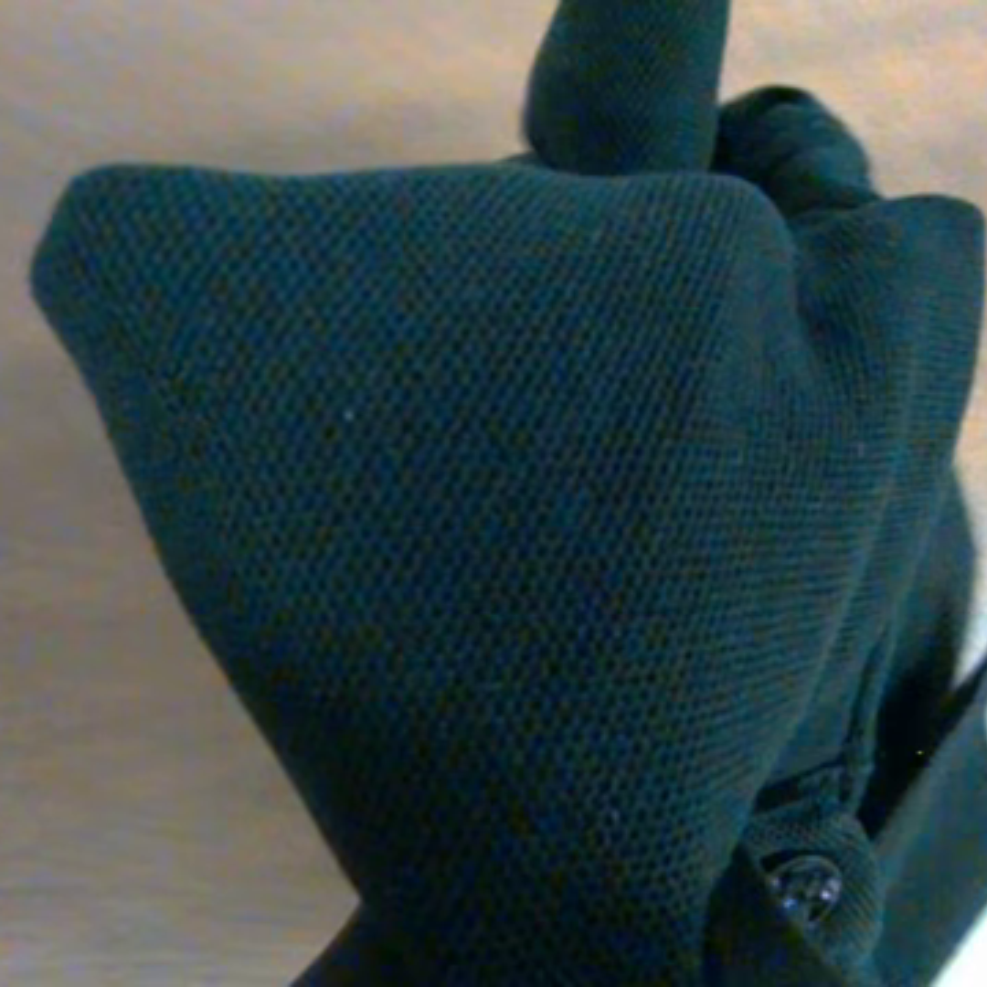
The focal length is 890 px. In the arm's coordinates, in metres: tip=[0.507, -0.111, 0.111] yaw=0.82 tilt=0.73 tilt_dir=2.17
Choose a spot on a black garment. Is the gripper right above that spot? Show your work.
Black garment: at (533, 398)
Where the gripper would land: (571, 810)
Offset right in the picture ≈ -0.009 m
Offset up in the picture ≈ 0.035 m
Picture right, in the arm's axes = (cos(yaw), sin(yaw)) = (cos(0.82), sin(0.82)) = (0.682, 0.731)
Picture up, in the arm's axes = (-sin(yaw), cos(yaw)) = (-0.731, 0.682)
Move = offset right × picture right + offset up × picture up = -0.009 × (0.682, 0.731) + 0.035 × (-0.731, 0.682) = (-0.032, 0.017) m
New position = tip + move = (0.507, -0.111) + (-0.032, 0.017) = (0.475, -0.094) m
Distance to move = √((-0.032)² + 0.017²) = 0.036 m
Lined up (within 0.02 m)? 0.036 ≥ 0.02, so no
